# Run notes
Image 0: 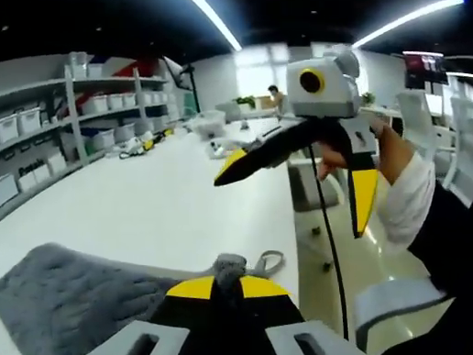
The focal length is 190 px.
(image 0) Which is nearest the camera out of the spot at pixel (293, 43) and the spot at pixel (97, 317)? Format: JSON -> {"value": "spot at pixel (97, 317)"}
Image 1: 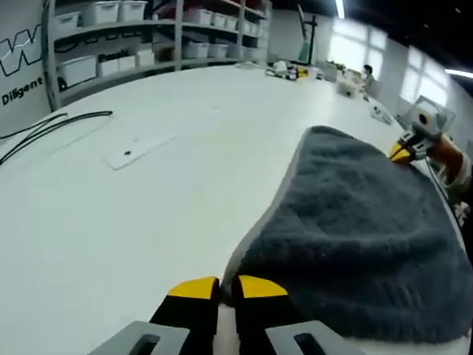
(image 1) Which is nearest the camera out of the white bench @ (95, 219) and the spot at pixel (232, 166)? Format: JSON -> {"value": "white bench @ (95, 219)"}
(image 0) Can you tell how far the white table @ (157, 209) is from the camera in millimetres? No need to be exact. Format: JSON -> {"value_mm": 318}
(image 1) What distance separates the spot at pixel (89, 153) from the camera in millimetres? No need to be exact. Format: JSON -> {"value_mm": 230}
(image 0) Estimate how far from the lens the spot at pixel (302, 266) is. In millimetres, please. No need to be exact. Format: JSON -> {"value_mm": 1031}
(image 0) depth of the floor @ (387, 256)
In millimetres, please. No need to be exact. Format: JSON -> {"value_mm": 952}
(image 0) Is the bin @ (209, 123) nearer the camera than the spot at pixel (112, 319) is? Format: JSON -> {"value": false}
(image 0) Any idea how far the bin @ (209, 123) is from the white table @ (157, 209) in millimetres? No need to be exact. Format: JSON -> {"value_mm": 647}
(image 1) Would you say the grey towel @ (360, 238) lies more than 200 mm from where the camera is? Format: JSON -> {"value": false}
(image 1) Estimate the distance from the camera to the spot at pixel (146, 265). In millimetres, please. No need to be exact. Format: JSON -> {"value_mm": 121}
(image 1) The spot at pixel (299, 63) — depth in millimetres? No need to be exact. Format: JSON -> {"value_mm": 1666}
